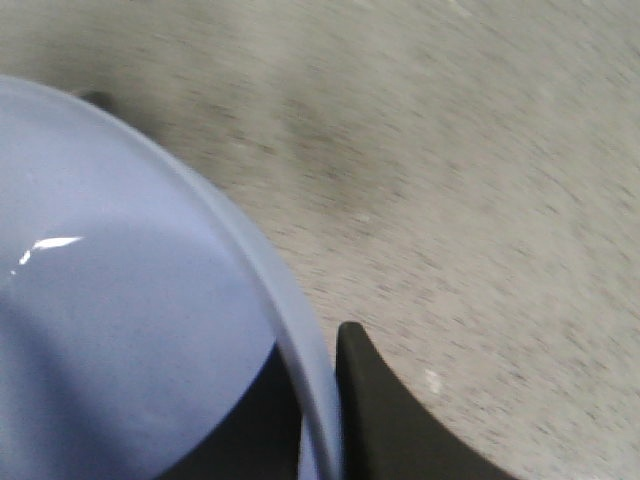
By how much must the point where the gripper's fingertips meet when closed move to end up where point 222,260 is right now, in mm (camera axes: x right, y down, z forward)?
(-29, -23, 21)

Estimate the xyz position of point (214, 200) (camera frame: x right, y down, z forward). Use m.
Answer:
(-0.035, -0.009, 0.156)

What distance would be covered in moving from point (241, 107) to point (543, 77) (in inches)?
6.49

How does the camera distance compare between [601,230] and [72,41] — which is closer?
[601,230]

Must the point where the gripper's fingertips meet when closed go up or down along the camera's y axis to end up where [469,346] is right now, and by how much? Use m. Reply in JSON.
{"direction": "down", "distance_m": 0.026}

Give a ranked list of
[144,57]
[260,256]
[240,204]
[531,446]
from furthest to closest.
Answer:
[144,57], [240,204], [531,446], [260,256]

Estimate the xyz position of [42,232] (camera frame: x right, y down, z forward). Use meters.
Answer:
(-0.083, 0.001, 0.145)

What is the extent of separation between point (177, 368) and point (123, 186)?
5.5 centimetres

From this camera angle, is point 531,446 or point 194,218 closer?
point 194,218

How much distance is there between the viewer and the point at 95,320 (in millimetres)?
148

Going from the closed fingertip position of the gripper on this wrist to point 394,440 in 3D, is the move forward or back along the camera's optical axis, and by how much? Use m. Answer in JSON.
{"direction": "back", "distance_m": 0.048}

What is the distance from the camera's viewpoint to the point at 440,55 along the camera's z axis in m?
0.269

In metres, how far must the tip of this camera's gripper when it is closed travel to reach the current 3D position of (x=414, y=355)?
0.141

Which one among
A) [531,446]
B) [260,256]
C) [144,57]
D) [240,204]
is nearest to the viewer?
[260,256]

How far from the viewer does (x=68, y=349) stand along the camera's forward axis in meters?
0.150

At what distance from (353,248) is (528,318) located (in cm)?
9.3

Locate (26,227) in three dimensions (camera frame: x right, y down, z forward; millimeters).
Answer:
(-87, -1, 144)

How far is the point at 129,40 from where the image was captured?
30.2cm

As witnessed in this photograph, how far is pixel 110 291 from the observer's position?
0.147 m

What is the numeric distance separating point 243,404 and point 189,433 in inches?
3.09

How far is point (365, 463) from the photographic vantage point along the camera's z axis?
0.065m

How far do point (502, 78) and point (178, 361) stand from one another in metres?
0.216

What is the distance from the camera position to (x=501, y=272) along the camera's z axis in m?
0.247

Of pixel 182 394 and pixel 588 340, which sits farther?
pixel 588 340

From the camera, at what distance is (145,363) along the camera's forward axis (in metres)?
0.147

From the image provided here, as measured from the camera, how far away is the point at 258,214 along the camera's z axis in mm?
273
